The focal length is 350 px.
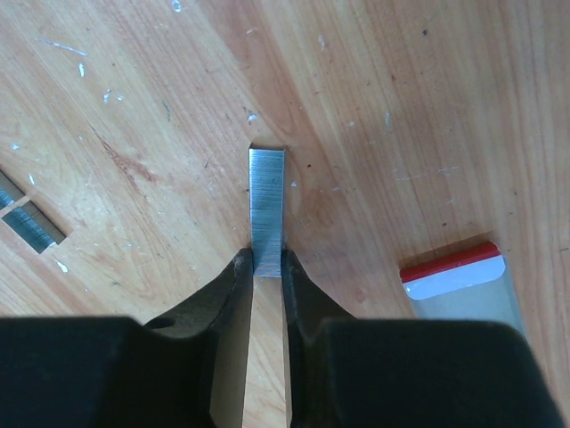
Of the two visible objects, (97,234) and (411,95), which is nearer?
(411,95)

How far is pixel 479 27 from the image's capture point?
0.100 m

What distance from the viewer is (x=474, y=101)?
4.38 inches

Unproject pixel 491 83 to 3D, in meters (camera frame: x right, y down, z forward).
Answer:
(0.066, -0.040, 0.108)

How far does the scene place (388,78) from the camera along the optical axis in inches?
4.32

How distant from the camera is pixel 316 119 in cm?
11.8

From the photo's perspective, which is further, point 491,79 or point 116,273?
point 116,273

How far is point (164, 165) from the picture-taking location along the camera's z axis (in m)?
0.132

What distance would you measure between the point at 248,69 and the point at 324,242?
0.243ft

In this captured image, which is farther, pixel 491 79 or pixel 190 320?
pixel 491 79

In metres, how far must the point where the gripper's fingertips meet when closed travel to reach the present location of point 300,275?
0.040

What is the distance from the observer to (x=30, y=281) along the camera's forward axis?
172 mm

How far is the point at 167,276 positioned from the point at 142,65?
9.3cm

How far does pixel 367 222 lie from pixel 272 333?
8.1 centimetres

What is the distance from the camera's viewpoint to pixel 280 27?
0.343 ft

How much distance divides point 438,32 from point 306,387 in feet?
0.339

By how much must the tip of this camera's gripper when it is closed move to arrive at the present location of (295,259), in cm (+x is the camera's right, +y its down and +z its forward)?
(1.1, -0.2, -2.0)

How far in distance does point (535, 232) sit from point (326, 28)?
112 mm

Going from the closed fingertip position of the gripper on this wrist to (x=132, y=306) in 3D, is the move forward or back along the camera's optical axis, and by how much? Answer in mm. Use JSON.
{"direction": "forward", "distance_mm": 26}

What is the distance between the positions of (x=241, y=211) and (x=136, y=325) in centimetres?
10.6

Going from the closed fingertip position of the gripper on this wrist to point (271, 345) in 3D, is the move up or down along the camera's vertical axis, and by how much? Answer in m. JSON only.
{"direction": "down", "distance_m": 0.051}

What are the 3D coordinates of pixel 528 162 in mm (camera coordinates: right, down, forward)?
(86, -17, 120)

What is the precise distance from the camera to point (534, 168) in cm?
12.1

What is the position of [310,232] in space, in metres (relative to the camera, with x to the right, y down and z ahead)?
(0.011, 0.008, 0.143)

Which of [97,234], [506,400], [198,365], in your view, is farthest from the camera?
[97,234]

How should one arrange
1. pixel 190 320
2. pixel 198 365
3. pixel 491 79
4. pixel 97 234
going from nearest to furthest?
pixel 198 365
pixel 190 320
pixel 491 79
pixel 97 234

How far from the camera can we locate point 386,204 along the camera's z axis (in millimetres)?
134
